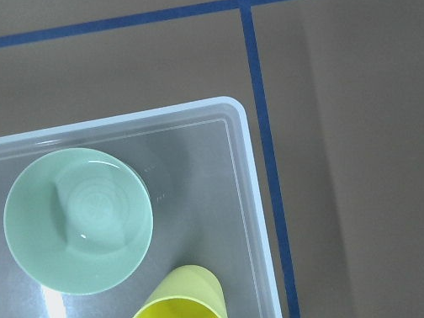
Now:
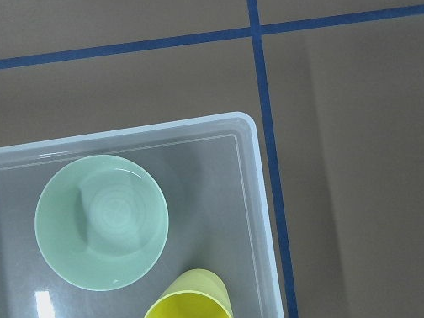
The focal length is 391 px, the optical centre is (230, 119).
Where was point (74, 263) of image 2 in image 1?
[53, 265]
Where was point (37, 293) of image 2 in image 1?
[16, 294]
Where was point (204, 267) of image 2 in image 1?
[196, 263]
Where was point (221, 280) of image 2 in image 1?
[215, 277]
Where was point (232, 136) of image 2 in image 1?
[222, 121]
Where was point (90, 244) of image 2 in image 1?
[70, 242]
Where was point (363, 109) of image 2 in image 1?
[366, 87]
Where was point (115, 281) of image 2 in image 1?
[98, 283]
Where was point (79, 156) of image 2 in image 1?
[53, 148]
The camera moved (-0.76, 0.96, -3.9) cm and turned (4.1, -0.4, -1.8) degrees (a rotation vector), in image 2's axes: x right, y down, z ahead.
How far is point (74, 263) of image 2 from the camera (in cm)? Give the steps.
In image 1: (53, 265)
Lens distortion: small
With the camera's turn undone = (53, 265) rotated by (-4.1, 0.4, 1.8) degrees = (46, 291)
Parallax in x = 46 - 74 = -28 px
Pixels from centre = 46 - 230 = -184 px
Depth = (focal length * move right - pixels from centre * move ahead) / parallax = (391 * (-0.76) - (-184) * (-3.9)) / (-28) = (-297.16 - 717.6) / (-28) = -1014.76 / (-28) = 36.2 cm
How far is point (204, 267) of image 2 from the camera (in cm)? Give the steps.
In image 1: (196, 263)
Lens distortion: small
With the camera's turn undone = (196, 263) rotated by (-4.1, 0.4, 1.8) degrees = (193, 294)
Parallax in y = 294 - 267 = 27 px
Pixels from centre = 294 - 119 = 175 px
Depth = (focal length * move down - pixels from centre * move ahead) / parallax = (391 * 0.96 - 175 * (-3.9)) / 27 = (375.36 - (-682.5)) / 27 = 1057.86 / 27 = 39.2 cm
